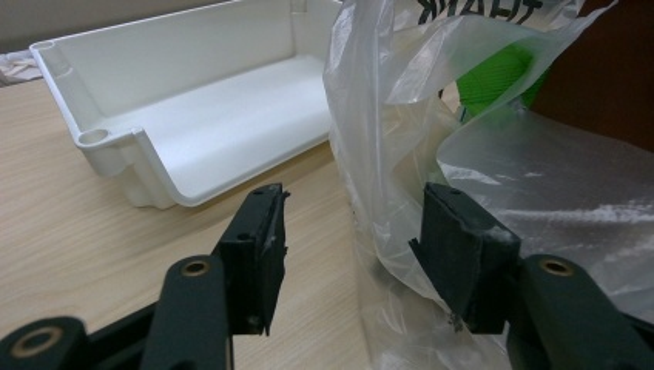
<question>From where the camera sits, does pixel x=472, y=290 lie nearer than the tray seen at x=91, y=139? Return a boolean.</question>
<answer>true</answer>
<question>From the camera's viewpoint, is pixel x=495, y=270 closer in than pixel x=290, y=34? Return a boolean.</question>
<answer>true</answer>
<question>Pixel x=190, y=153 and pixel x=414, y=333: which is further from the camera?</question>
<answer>pixel x=190, y=153</answer>
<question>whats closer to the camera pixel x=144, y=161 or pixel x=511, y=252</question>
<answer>pixel x=511, y=252</answer>
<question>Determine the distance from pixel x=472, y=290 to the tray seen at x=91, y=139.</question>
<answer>21.7 cm</answer>
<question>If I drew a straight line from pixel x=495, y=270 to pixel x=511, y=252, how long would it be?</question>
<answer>0.5 cm</answer>
